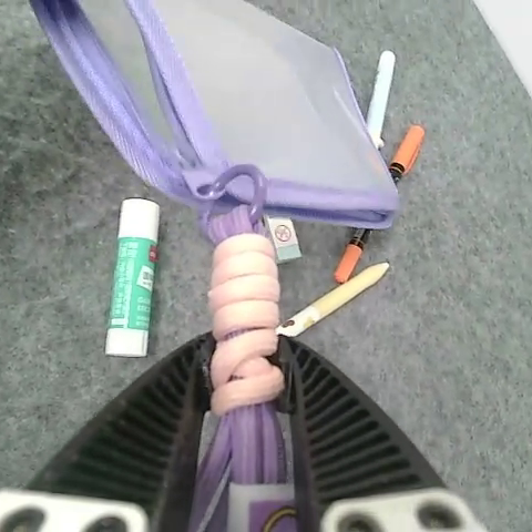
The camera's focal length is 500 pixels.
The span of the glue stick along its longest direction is 8.1 cm.
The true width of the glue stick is 2.0 cm.
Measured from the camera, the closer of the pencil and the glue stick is the glue stick.
